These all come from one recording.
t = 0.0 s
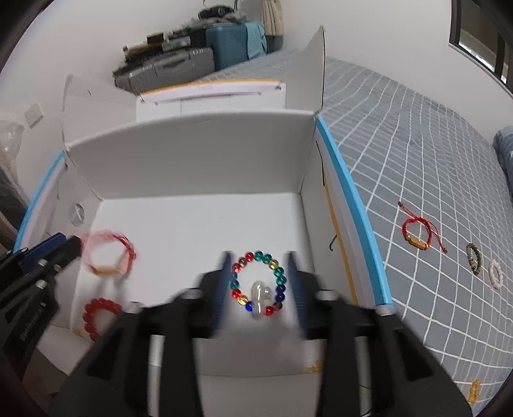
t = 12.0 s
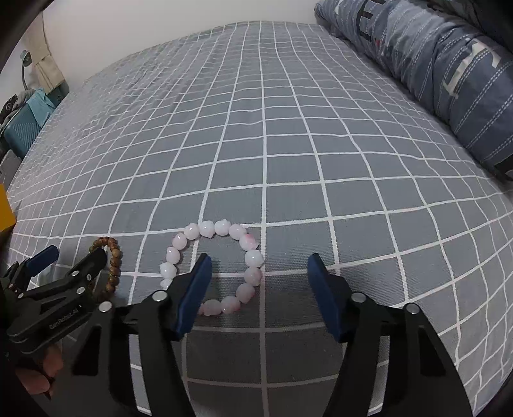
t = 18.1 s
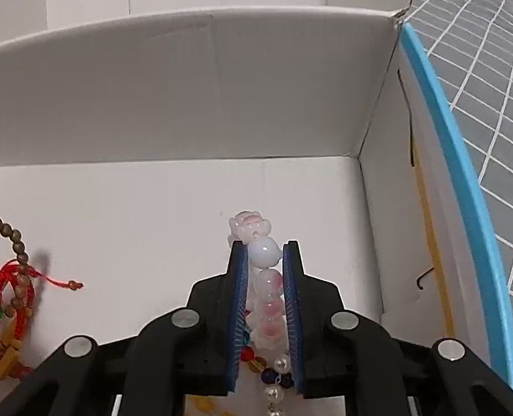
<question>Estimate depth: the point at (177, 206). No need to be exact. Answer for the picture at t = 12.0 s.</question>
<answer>Approx. 16 centimeters.</answer>
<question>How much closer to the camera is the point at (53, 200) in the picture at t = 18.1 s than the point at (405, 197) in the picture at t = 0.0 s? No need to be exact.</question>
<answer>5 centimeters.</answer>
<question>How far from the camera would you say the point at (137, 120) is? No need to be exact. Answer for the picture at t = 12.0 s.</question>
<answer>Approx. 28 centimeters.</answer>
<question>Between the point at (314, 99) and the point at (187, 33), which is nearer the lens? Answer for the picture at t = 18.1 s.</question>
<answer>The point at (187, 33).</answer>
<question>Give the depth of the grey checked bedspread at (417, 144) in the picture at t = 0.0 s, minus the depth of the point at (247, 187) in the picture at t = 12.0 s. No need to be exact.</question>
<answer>25 centimeters.</answer>
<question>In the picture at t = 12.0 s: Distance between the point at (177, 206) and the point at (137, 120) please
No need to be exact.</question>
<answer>Approx. 25 centimeters.</answer>
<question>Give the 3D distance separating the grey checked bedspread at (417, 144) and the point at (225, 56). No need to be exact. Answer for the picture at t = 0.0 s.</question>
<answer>Approx. 91 centimeters.</answer>
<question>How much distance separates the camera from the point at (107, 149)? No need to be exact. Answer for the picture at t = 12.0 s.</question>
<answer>Approx. 24 centimeters.</answer>
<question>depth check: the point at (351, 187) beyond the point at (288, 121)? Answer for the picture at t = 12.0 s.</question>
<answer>No.</answer>
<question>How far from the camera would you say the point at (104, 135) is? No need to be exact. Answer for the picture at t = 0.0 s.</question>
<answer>Approx. 16 centimeters.</answer>
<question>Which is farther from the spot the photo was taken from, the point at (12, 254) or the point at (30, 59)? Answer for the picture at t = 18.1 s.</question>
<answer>The point at (12, 254).</answer>
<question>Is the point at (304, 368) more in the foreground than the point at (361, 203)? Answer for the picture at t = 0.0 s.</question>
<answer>No.</answer>
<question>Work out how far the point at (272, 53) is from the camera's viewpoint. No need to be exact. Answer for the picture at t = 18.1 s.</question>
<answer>Approx. 16 centimeters.</answer>
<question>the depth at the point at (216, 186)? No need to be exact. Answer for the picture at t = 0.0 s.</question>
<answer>Approx. 25 centimeters.</answer>
